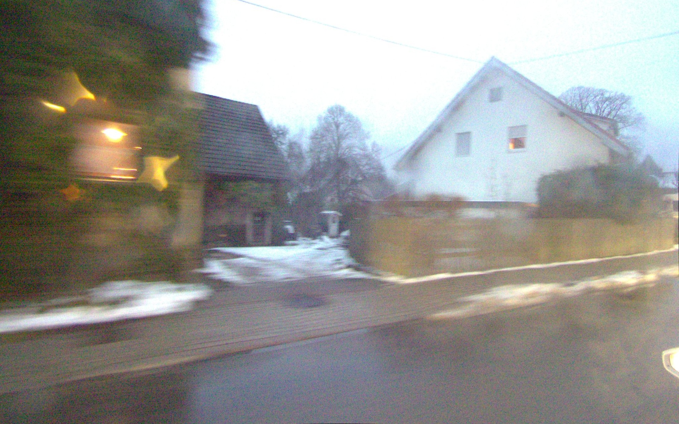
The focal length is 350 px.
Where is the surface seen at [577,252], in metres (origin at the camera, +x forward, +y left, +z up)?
(10.47, -7.07, -1.11)

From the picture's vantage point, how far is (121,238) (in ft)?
19.5

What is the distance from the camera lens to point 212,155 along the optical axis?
18.2 m

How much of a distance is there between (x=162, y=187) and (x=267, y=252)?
355 inches

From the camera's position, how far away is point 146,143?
20.5 feet

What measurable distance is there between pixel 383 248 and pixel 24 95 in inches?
259

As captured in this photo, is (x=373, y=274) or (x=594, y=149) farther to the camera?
(x=594, y=149)

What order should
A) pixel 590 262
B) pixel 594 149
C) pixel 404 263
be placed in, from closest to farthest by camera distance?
pixel 404 263 → pixel 590 262 → pixel 594 149

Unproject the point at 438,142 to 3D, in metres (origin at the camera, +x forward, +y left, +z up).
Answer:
(20.63, -5.72, 4.10)

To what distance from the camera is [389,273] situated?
24.3ft

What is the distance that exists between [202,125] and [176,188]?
129 centimetres

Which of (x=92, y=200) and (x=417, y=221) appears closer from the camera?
(x=92, y=200)

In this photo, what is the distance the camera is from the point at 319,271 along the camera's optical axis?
990 cm

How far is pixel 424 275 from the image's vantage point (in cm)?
720

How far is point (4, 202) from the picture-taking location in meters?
4.25

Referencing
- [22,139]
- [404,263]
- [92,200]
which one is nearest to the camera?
[22,139]

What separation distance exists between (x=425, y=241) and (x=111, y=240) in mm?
5801

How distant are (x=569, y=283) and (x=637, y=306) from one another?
7.37 metres

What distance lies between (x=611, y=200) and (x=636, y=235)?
238 centimetres

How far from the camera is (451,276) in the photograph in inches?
297

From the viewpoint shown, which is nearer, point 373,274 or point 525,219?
point 373,274

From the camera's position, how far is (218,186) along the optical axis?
18391 millimetres

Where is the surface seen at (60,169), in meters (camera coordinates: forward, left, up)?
(5.06, 4.09, 0.63)
